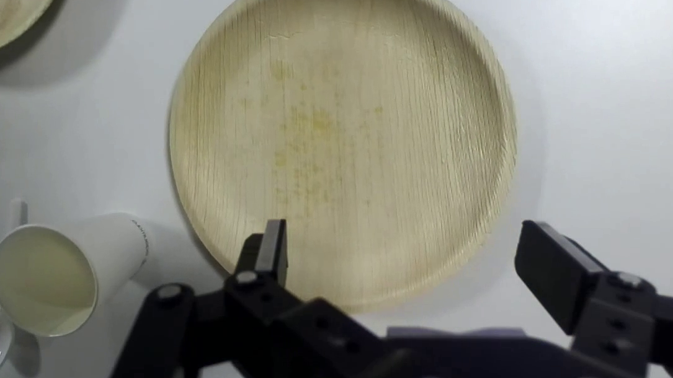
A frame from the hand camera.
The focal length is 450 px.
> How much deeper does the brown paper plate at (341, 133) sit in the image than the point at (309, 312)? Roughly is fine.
232 millimetres
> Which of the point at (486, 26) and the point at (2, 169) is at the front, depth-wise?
the point at (486, 26)
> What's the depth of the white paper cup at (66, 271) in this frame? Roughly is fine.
305 millimetres
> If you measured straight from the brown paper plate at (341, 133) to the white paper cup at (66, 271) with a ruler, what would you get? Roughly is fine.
212 millimetres
